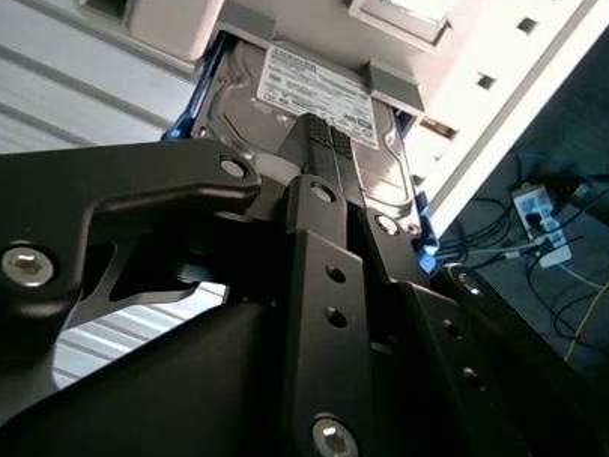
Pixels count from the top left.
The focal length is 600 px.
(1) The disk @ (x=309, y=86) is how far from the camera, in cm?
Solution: 29.8 cm.
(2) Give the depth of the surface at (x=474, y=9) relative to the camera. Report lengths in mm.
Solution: 330 mm.
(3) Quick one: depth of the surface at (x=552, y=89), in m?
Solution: 0.365 m.
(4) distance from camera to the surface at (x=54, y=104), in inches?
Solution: 14.9 in.
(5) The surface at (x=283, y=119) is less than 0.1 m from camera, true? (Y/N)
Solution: N.
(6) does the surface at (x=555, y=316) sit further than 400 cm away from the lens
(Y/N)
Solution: N.
